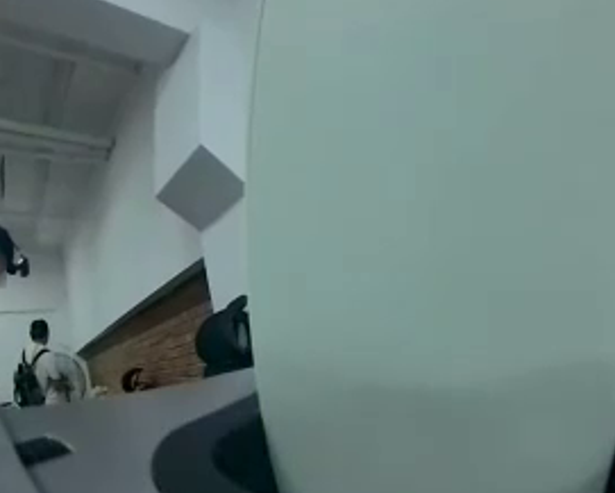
> Find the depth of the spot at (473,475). A rough figure will do.
7 cm
> Camera distance of the spot at (368,462)? A rough figure will do.
7 cm
> please estimate depth for the spot at (332,430)
A rough figure will do.
8 cm
> Taking depth into account, what's the distance between the spot at (153,237) and the spot at (368,462)? A rough figure will do.
224 cm
> what is distance of the spot at (153,237) to the camera
A rough figure will do.
212 cm
> Need depth of the spot at (607,110) from the camera. A rough figure will do.
4 cm
> Which is nearest the camera out of the spot at (246,35) and the spot at (511,269)?
The spot at (511,269)
